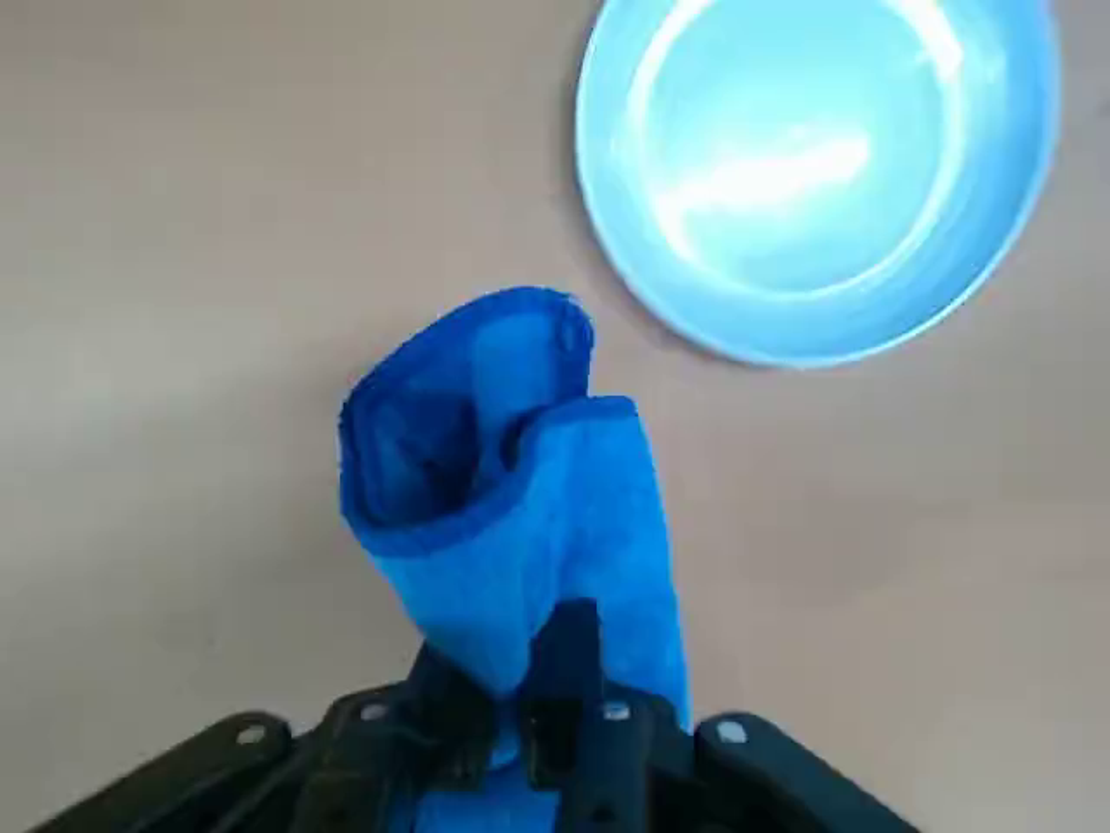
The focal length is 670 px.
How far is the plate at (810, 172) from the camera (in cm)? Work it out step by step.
Real size ≈ 19.2 cm
Edges: (581, 183), (1043, 183)
Size in the image = 1043 − 581 = 462 px
Depth = focal length × real size / size in the image = 670 × 19.2 / 462 = 27.8 cm
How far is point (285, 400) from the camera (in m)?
0.31
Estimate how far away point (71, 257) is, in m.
0.30
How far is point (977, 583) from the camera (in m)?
0.34
